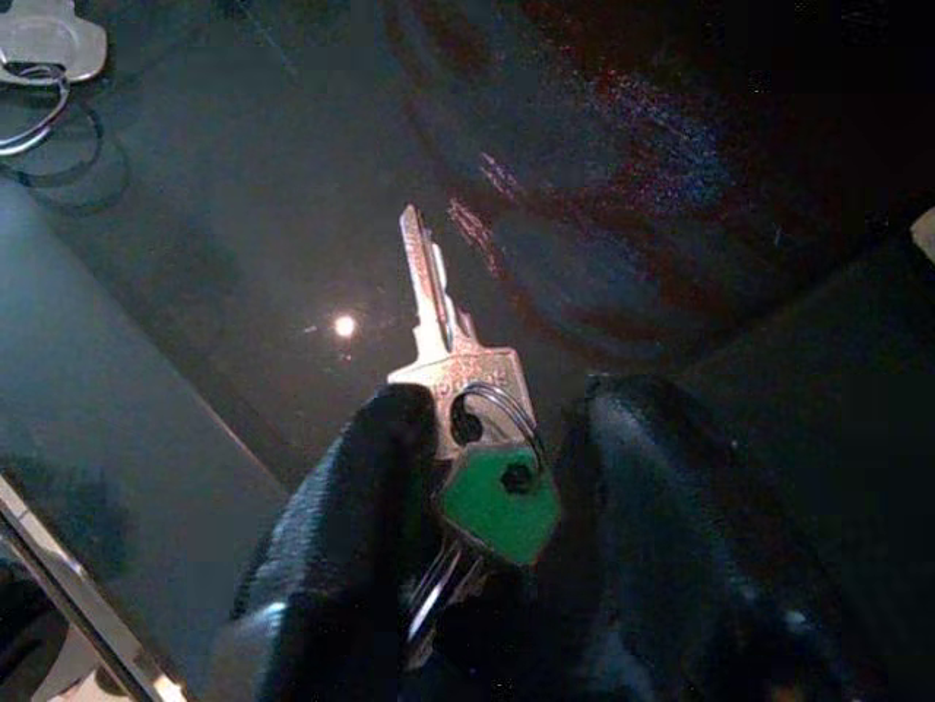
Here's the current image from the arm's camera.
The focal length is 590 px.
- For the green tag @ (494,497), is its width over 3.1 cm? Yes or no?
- No
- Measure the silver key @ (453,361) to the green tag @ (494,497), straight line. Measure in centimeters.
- About 2.6 cm
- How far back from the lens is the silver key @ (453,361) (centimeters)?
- About 11.0 cm
